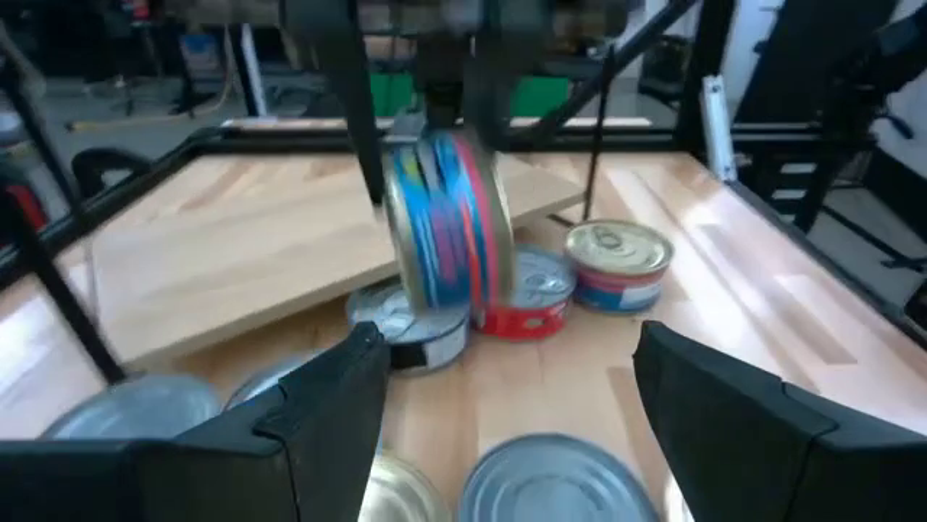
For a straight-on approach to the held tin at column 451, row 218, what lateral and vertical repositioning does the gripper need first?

left: 1.7 centimetres, up: 1.1 centimetres

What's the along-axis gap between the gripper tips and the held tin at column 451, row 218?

8.0 centimetres

